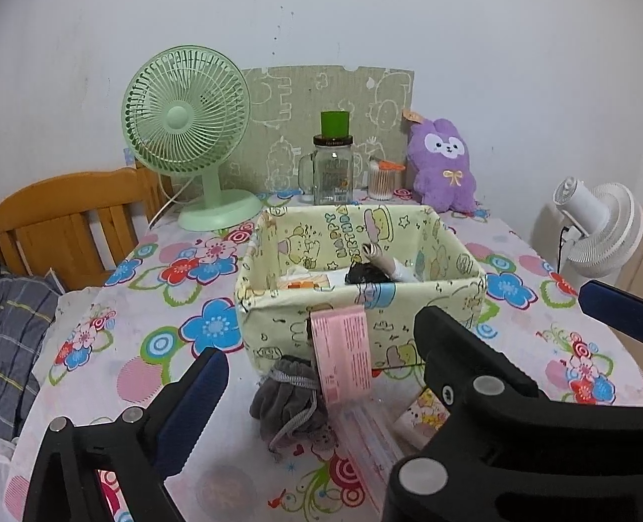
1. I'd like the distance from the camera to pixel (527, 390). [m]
About 0.053 m.
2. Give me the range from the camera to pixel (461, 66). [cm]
About 54.9 cm.
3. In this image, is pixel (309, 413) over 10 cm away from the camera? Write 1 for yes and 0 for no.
1
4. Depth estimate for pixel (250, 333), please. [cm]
About 22.6 cm.
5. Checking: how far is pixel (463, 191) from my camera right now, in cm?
About 55.7 cm.
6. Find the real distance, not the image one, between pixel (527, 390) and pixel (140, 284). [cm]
About 46.2 cm.
